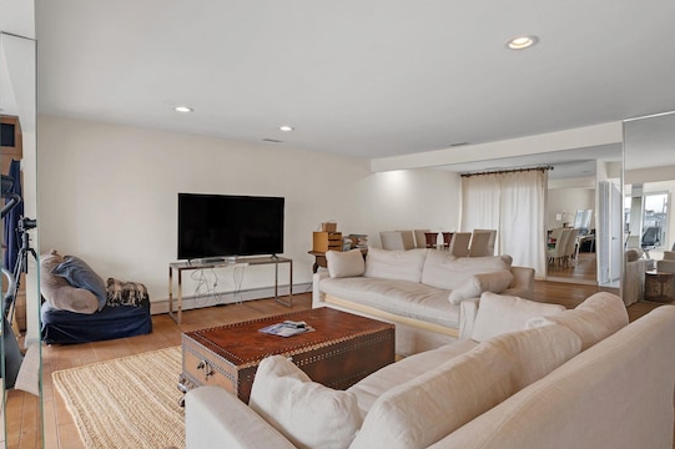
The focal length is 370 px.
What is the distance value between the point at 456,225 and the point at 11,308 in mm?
8101

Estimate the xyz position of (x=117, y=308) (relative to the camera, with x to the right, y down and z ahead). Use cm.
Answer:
(-221, 85, 392)

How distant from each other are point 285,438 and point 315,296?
3.58m

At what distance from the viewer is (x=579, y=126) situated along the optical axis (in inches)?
163

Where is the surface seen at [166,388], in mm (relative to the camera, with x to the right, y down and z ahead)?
(-1212, 1168, 2754)

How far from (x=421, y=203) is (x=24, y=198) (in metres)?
6.94

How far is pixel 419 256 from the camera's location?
4.28 meters

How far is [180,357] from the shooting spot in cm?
334

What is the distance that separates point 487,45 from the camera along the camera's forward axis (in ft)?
7.28

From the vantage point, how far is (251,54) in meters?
2.43

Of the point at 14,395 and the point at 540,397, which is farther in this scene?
the point at 14,395

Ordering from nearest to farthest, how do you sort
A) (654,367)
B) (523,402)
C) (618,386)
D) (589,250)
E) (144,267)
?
(523,402) < (618,386) < (654,367) < (144,267) < (589,250)

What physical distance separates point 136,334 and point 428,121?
380 centimetres

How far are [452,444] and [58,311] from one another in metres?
4.06

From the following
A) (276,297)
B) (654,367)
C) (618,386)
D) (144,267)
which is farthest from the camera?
(276,297)

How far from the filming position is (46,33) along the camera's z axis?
2.19 meters

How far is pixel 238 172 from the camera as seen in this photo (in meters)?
5.36

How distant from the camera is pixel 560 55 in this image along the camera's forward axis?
2.32 meters

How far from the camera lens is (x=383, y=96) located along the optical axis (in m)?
3.23

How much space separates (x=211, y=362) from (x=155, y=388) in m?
0.83

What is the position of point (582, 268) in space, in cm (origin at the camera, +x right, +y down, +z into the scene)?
(560, 101, 833)

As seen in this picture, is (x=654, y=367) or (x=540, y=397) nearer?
(x=540, y=397)

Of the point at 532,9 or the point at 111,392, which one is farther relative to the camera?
the point at 111,392
